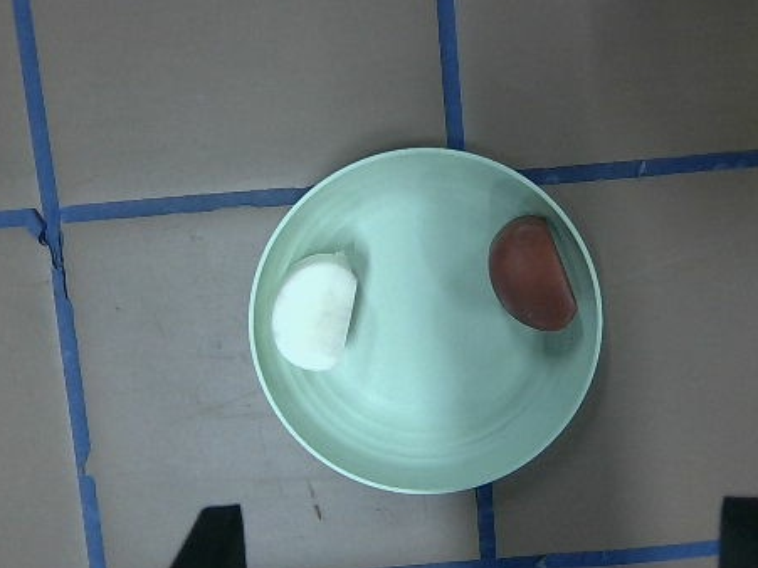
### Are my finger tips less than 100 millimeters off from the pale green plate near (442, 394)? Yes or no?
No

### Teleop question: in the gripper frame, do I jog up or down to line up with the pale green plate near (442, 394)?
Down

